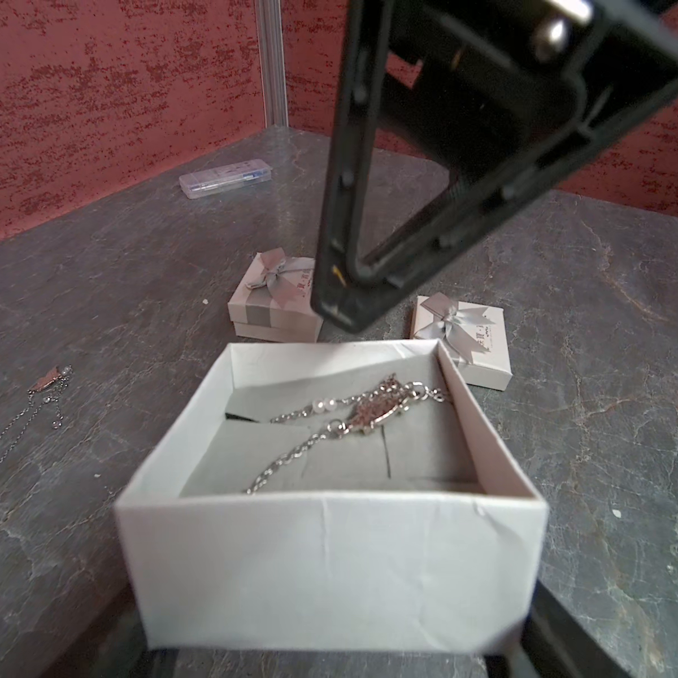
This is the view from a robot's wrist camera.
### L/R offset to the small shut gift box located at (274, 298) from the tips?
4.4cm left

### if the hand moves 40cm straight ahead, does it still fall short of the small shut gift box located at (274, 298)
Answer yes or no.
no

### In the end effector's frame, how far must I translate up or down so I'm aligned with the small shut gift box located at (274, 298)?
2.7cm down

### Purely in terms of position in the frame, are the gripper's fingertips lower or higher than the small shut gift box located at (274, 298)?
lower

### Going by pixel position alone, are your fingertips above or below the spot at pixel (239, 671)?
above

